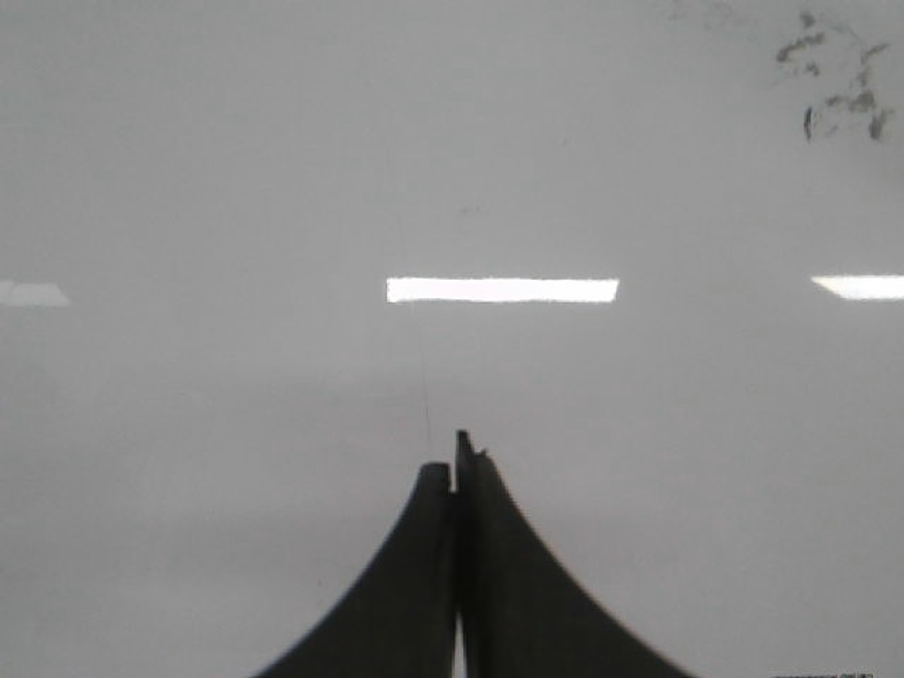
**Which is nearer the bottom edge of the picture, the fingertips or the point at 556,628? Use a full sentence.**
The point at 556,628 is nearer the bottom of the picture than the fingertips.

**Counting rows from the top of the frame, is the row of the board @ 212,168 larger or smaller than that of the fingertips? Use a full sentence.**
The row number is smaller for the board @ 212,168.

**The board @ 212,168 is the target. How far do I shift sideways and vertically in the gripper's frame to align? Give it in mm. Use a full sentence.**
To line the gripper up with the board @ 212,168 in its own frame, it should move 113 mm to the left and 24 mm up.

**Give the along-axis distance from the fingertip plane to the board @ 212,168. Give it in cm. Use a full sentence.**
Measured along the approach axis, the fingertips are short of the board @ 212,168 by 22.8 cm.

